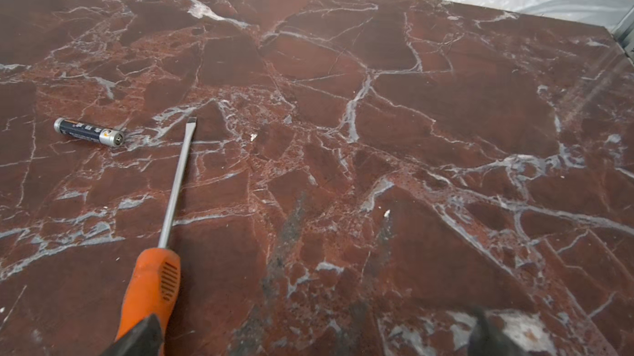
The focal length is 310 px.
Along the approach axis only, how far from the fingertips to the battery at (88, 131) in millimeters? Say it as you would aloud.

One hundred twenty-six millimetres.

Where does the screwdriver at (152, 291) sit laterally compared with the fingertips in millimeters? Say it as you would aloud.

Left: sixty-eight millimetres.

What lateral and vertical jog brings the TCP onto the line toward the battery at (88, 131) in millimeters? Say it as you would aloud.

Left: one hundred forty-one millimetres / up: twelve millimetres.

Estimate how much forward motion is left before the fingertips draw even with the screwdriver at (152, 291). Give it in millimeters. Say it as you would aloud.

Thirty-six millimetres.

